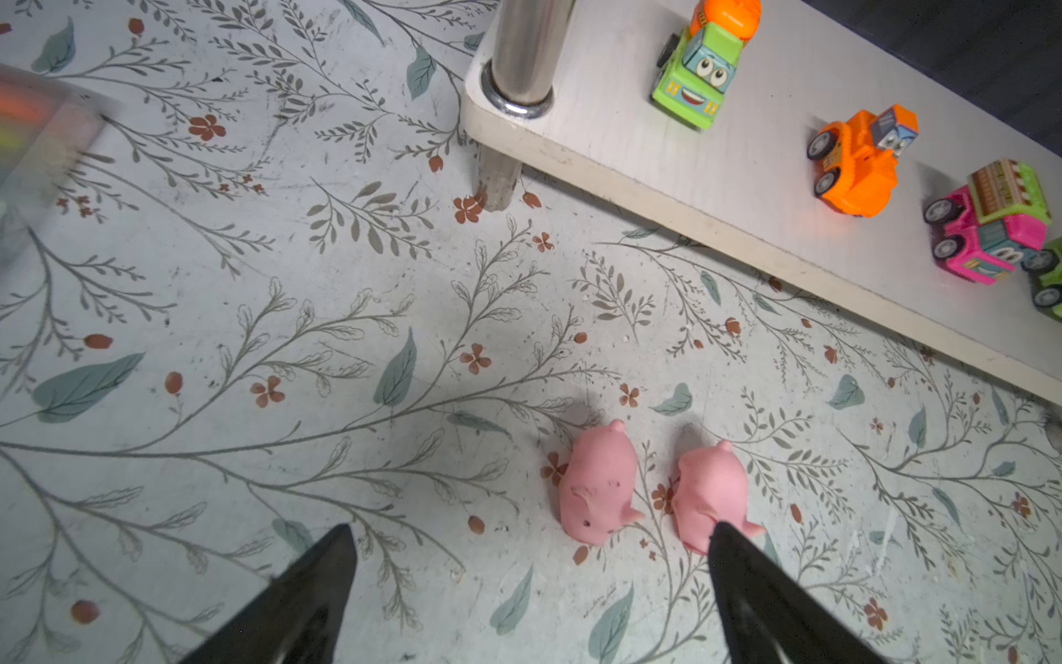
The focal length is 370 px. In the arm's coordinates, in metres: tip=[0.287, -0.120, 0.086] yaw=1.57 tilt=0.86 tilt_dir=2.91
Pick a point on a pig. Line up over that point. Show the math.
Pig: pixel (603, 466)
Spot straight below the gripper: (481, 522)
Gap right in the image ~ 0.047 m
Gap up in the image ~ 0.021 m
Image right, in the arm's axes = (cos(yaw), sin(yaw)) = (cos(1.57), sin(1.57)) = (0.001, 1.000)
Image up, in the arm's axes = (-sin(yaw), cos(yaw)) = (-1.000, 0.001)
Move = gap right * image right + gap up * image up = 0.047 * (0.001, 1.000) + 0.021 * (-1.000, 0.001) = (-0.021, 0.047) m
Target = tip + move = (0.287, -0.120) + (-0.021, 0.047) = (0.266, -0.073) m
Length of the move = sqrt((-0.021)**2 + 0.047**2) = 0.051 m
Lined up before the move (within 0.02 m)? 0.051 >= 0.02, so no
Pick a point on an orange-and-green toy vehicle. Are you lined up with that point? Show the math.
Orange-and-green toy vehicle: pixel (853, 150)
Spot straight below the gripper: (481, 522)
Gap right in the image ~ 0.156 m
Gap up in the image ~ 0.151 m
Image right, in the arm's axes = (cos(yaw), sin(yaw)) = (cos(1.57), sin(1.57)) = (0.001, 1.000)
Image up, in the arm's axes = (-sin(yaw), cos(yaw)) = (-1.000, 0.001)
Move = gap right * image right + gap up * image up = 0.156 * (0.001, 1.000) + 0.151 * (-1.000, 0.001) = (-0.151, 0.156) m
Target = tip + move = (0.287, -0.120) + (-0.151, 0.156) = (0.136, 0.036) m
Length of the move = sqrt((-0.151)**2 + 0.156**2) = 0.217 m
Lined up (within 0.02 m)? 0.217 >= 0.02, so no
